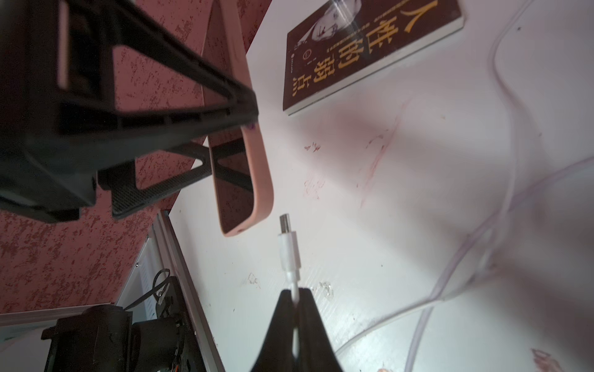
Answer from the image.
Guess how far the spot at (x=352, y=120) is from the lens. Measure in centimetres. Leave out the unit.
24.0
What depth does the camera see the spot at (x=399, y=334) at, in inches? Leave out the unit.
6.3
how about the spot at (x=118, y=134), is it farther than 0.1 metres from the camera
Nope.
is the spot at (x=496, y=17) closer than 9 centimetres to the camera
Nope.
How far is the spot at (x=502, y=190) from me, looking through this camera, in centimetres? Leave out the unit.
14.5
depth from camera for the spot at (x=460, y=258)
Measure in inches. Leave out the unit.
5.9
